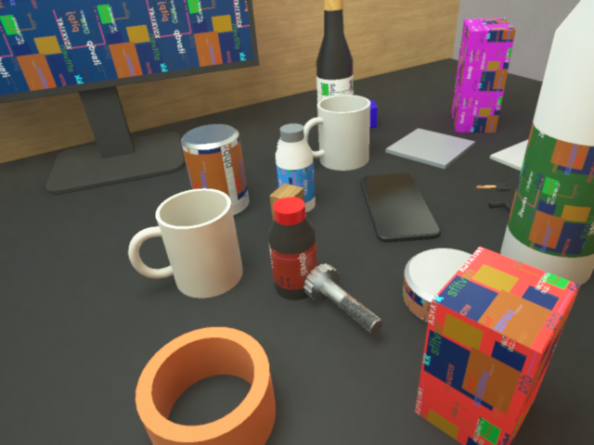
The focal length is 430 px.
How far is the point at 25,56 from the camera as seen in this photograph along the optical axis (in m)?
0.635

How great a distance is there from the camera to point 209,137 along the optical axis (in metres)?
0.541

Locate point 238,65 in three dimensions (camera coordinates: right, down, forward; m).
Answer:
(-0.098, -0.266, 0.728)

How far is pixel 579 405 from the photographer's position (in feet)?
1.090

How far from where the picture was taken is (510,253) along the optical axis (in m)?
0.456

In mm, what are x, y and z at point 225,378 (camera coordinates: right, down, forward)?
(-62, 136, 375)

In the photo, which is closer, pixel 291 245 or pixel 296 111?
pixel 291 245

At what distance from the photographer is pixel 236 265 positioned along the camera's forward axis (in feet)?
1.531

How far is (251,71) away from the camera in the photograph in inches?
36.85

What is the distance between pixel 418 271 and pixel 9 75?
647mm

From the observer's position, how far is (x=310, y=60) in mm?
988

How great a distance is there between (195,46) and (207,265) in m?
0.421

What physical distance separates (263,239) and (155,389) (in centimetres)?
24.9

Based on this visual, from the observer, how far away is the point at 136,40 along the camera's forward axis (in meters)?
0.665

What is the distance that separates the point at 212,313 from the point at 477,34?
58.5 centimetres

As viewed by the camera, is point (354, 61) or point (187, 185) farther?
point (354, 61)

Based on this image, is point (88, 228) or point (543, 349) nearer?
point (543, 349)
